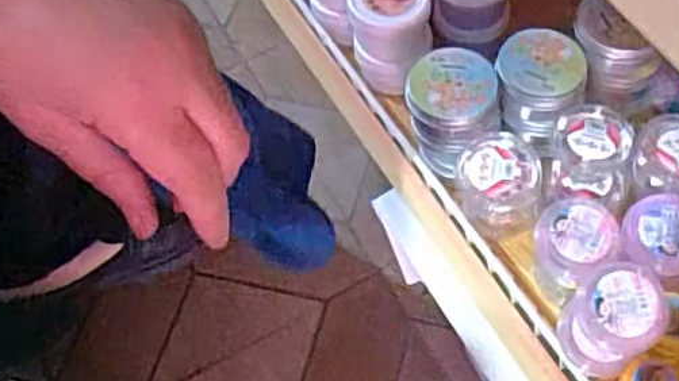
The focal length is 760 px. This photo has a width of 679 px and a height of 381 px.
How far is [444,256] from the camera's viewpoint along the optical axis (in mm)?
631

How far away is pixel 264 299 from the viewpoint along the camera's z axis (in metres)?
0.72

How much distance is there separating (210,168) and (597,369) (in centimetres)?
32.3

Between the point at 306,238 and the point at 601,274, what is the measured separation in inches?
7.53

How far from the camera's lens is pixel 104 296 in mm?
723

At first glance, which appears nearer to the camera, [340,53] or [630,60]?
[630,60]

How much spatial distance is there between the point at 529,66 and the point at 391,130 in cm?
14.1

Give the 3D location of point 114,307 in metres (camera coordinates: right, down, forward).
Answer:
(-0.200, 0.105, 0.720)

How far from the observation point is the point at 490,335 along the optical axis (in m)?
0.60

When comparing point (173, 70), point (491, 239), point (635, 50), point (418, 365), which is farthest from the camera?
point (418, 365)

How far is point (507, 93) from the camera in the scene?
551mm

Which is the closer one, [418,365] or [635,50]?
[635,50]

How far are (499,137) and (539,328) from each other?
14.6cm

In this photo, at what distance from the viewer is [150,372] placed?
696mm

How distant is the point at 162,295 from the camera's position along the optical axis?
28.49 inches

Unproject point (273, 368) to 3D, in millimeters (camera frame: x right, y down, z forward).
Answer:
(-56, 156, 685)

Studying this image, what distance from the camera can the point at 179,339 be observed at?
0.71 m

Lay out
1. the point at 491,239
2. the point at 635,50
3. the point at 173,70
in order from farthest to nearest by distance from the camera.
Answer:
1. the point at 491,239
2. the point at 635,50
3. the point at 173,70

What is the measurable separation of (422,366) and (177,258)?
0.25 meters

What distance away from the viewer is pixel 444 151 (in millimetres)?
579

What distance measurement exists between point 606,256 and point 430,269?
0.620ft

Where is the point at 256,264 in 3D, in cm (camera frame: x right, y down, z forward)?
(-7.6, 6.9, 72.9)

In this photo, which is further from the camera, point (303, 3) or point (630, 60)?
point (303, 3)
